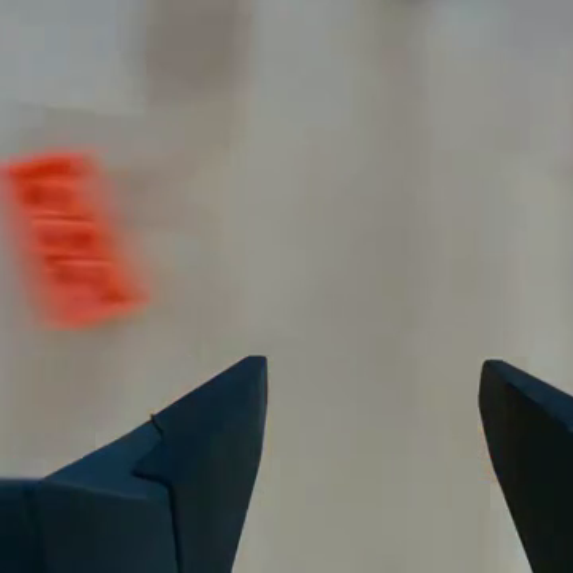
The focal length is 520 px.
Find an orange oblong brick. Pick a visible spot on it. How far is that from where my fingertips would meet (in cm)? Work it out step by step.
Where the fingertips would meet: at (377, 381), depth ~ 11.0 cm
Orange oblong brick: at (50, 188), depth ~ 20.8 cm
Forward = object depth - fingertip depth = 20.8 - 11.0 = 9.8 cm
Right of the fingertips ~ -12.3 cm
Down from the fingertips ~ -6.1 cm
Straight-line distance = sqrt(forward**2 + right**2 + down**2) = sqrt(9.8**2 + (-12.3)**2 + (-6.1)**2) = 16.9 cm
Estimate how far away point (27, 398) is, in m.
0.20
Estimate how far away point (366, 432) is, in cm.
24.9
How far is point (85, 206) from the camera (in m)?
0.21
